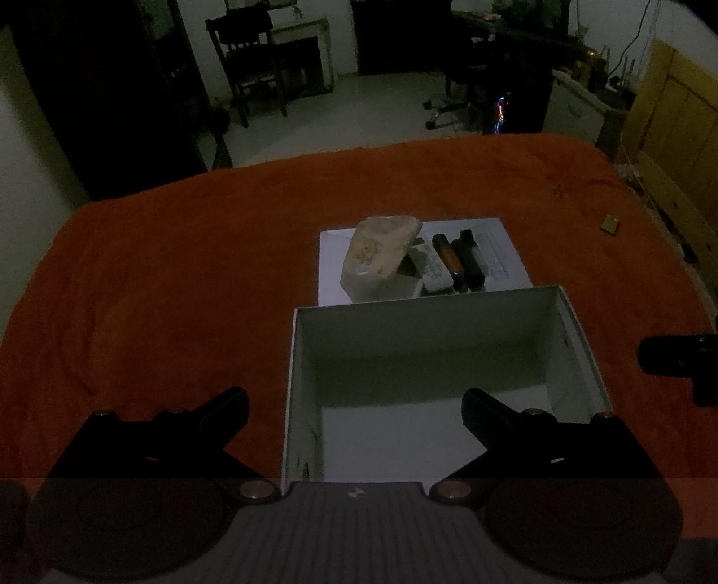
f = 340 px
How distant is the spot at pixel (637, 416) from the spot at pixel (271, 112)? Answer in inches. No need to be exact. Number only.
111
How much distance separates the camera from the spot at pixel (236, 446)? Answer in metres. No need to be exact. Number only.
0.43
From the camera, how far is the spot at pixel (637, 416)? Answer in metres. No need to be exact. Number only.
0.39
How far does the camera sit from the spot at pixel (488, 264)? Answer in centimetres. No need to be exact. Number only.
54
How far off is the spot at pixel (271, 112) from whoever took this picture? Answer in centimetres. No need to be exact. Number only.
227
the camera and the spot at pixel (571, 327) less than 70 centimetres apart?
Yes
